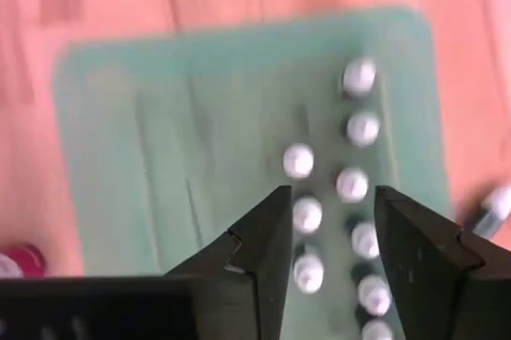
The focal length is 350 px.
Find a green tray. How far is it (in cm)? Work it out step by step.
Pixel: (186, 107)
Opposite edges: (76, 208), (442, 164)
Apparent span = √((442 − 76)² + (208 − 164)²) = 369 px
Actual span ≈ 25.1 cm
Depth = focal length × actual span / apparent span = 350 × 25.1 / 369 = 23.8 cm
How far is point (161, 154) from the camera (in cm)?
23.2
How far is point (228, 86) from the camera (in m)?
0.23
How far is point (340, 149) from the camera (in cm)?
23.9
